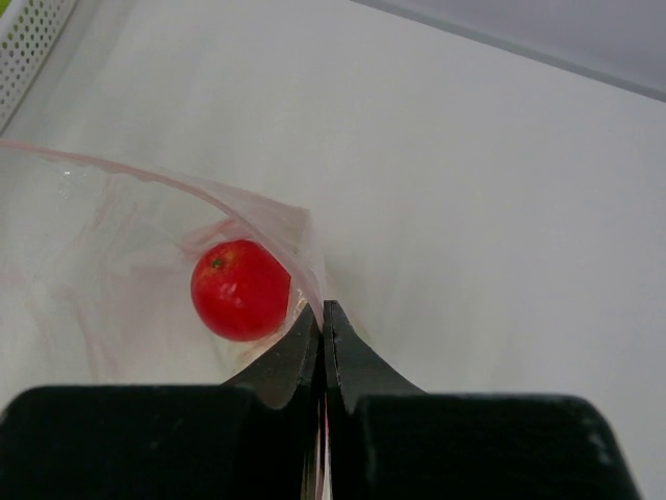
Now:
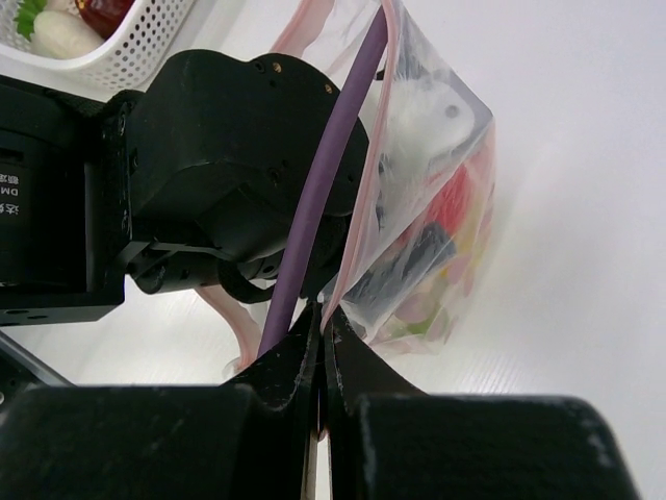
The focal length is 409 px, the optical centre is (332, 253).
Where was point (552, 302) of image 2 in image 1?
[435, 325]
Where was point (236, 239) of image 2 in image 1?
moved
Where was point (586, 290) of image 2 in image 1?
[460, 310]
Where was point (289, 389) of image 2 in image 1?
on the gripper
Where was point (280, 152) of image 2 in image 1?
moved
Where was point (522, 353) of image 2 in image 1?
[420, 375]
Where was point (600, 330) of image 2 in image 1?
[476, 342]
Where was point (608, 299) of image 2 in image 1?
[477, 315]
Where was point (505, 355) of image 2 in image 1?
hidden
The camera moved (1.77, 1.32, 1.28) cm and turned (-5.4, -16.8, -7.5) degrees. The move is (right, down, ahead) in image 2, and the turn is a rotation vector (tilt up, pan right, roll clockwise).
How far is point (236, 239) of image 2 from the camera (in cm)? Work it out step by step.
Match in image 1: it moved, so can't triangulate
Estimated depth ≈ 14.6 cm
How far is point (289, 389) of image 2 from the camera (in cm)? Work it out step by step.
Match in image 1: it moves with the camera, so can't triangulate
Estimated depth ≈ 7.4 cm
